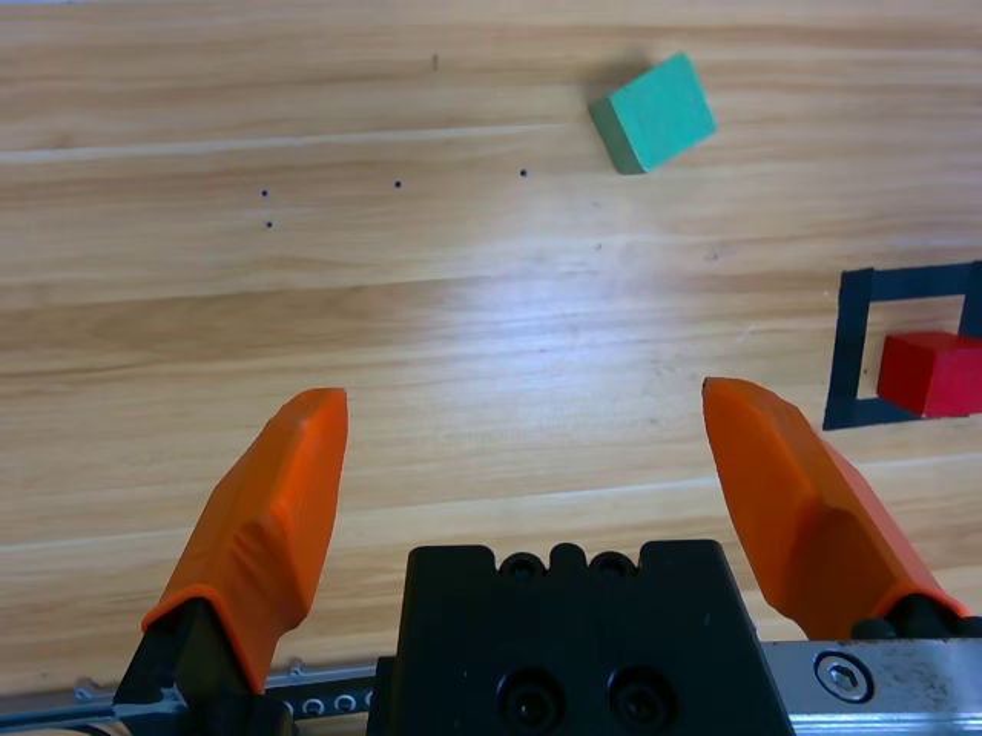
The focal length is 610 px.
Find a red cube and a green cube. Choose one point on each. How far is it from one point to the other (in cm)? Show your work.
Red cube: at (929, 368), depth: about 33.5 cm
Green cube: at (655, 115), depth: about 28.1 cm
Difference in the image plane: about 20.6 cm
Depth difference = 33.5 - 28.1 = 5.4 cm
Distance = sqrt(difference in the image plane^2 + depth difference^2) = sqrt(20.6^2 + 5.4^2) = 21.3 cm
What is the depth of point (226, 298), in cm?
32.8
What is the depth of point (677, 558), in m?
0.079
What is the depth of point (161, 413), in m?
0.343
